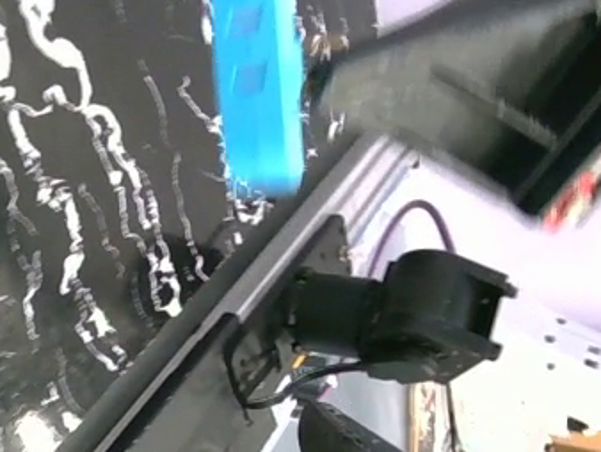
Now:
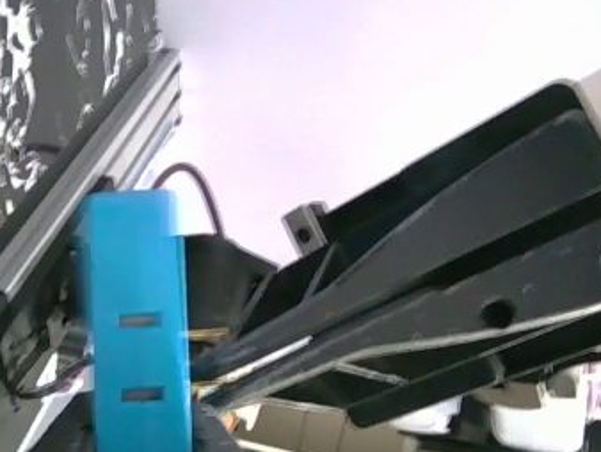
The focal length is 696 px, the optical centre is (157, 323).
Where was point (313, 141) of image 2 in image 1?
hidden
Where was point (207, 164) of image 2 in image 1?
[450, 205]
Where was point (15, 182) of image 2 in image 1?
[242, 216]
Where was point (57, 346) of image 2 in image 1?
[288, 367]
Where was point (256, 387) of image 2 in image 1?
moved
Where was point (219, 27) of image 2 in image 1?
hidden
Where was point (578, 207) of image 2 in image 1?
moved
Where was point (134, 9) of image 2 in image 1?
hidden
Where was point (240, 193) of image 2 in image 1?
[490, 231]
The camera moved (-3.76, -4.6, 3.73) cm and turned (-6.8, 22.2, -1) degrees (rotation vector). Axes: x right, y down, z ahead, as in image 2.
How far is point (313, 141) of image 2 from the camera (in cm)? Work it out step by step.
Same point in image 1: hidden, so can't triangulate
Depth ≈ 72.7 cm
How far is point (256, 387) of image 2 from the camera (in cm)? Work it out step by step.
Same point in image 1: it moved, so can't triangulate
Depth ≈ 17.5 cm
